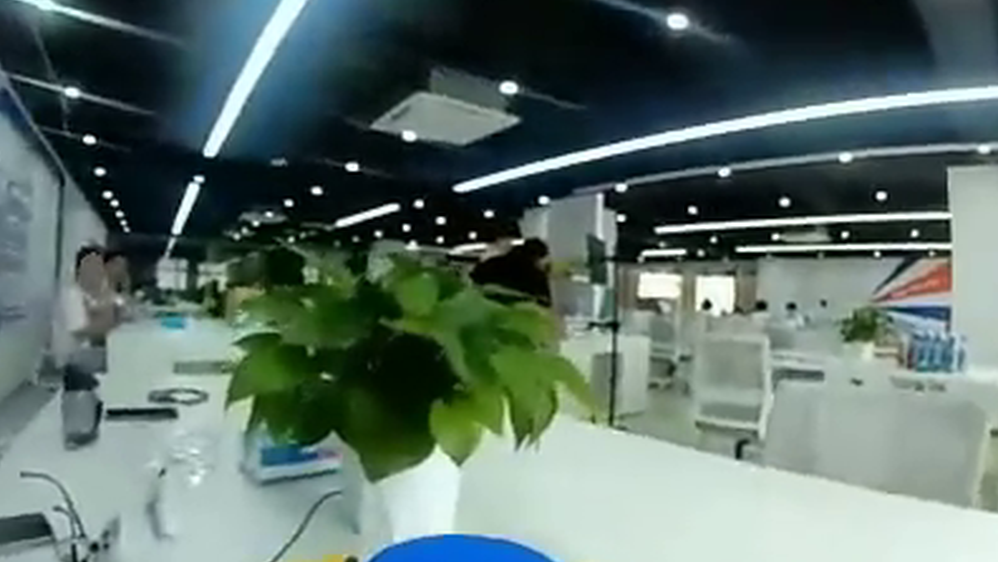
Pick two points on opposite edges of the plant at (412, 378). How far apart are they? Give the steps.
True size ≈ 21.9 cm
Edge pixels: (371, 479), (457, 272)
Apparent size = √((457 − 371)² + (479 − 272)²) = 224 px
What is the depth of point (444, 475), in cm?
58.1
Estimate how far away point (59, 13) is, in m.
2.409
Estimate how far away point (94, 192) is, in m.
5.026
